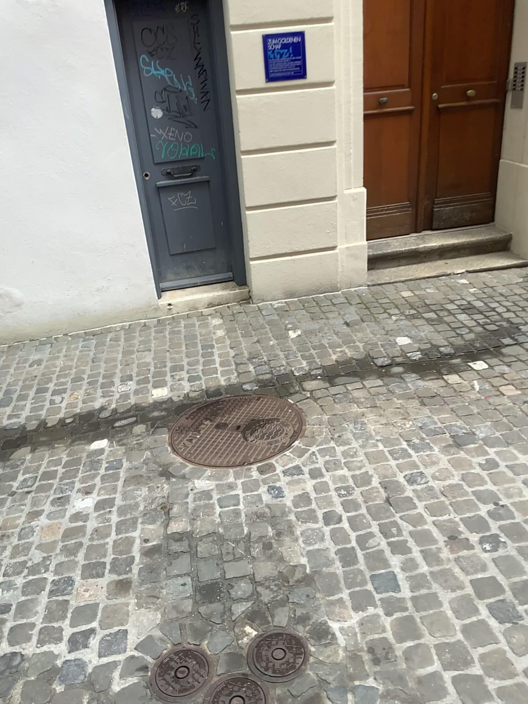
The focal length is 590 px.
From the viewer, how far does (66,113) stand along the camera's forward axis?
3.71m

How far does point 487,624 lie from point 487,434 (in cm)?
109

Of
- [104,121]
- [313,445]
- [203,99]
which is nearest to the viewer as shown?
[313,445]

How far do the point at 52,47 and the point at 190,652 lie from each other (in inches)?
134

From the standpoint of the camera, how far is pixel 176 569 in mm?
2133

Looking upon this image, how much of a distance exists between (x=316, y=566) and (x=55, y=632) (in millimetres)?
900

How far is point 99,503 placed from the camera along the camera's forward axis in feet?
8.35

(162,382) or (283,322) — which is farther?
(283,322)

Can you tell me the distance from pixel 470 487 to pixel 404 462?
1.00 ft

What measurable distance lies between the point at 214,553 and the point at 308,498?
47 cm

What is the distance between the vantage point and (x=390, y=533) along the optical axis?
218 centimetres

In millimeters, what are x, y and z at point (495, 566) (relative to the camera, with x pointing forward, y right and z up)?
(1976, 783, -749)

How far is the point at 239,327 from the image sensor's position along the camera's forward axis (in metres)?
4.11

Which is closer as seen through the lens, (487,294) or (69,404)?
(69,404)

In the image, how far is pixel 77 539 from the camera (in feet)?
7.67

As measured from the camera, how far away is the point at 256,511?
2398 millimetres

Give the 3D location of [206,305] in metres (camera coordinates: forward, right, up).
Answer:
(4.45, -0.43, 0.30)

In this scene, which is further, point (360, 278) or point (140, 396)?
point (360, 278)

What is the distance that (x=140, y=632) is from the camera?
1.89 m

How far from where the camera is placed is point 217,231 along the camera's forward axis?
4484 millimetres

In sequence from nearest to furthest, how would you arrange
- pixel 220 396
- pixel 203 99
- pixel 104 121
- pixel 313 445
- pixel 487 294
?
1. pixel 313 445
2. pixel 220 396
3. pixel 104 121
4. pixel 203 99
5. pixel 487 294

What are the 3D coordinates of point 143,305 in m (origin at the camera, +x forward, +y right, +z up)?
(4.39, -0.90, 0.29)

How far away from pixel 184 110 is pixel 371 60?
5.68 ft
